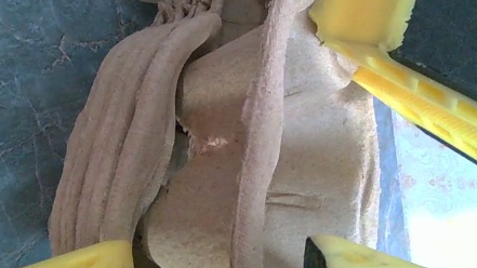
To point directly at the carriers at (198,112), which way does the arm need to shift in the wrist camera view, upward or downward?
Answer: Up.
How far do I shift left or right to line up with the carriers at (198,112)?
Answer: Left 0.6 cm.
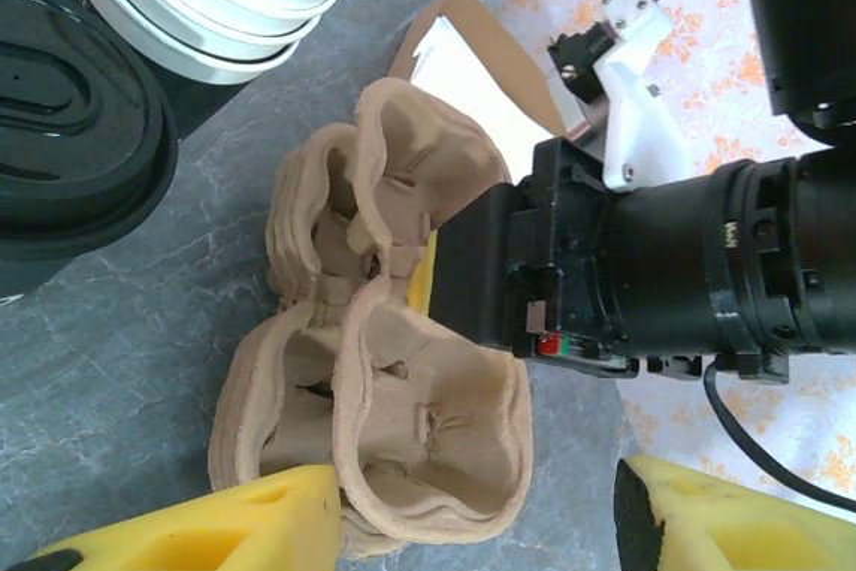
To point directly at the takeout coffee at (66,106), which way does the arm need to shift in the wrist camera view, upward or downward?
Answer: Up.
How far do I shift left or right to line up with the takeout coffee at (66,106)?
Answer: Left 11.8 cm.
